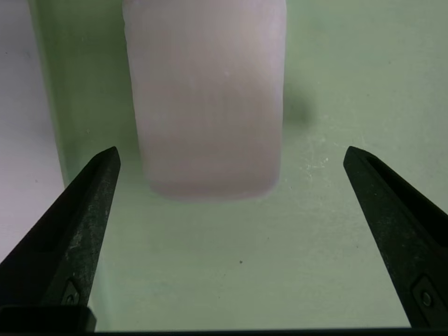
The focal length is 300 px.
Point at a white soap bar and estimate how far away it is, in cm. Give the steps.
Pixel: (206, 43)
Opposite edges: (133, 99), (282, 99)
Size in the image = 282 - 133 = 149 px
Physical size ≈ 5.8 cm
Depth = focal length * physical size / size in the image = 300 * 5.8 / 149 = 11.7 cm
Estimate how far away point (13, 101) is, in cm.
14.4
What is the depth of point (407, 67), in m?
0.136
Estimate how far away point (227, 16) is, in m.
0.104
